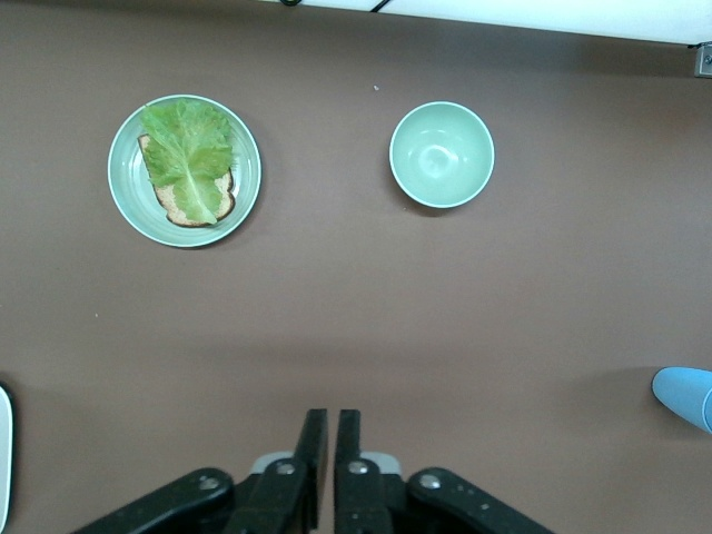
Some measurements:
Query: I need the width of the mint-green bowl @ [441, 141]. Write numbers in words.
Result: Thirteen centimetres.
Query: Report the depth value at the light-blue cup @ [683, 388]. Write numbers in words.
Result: Fifty-six centimetres.
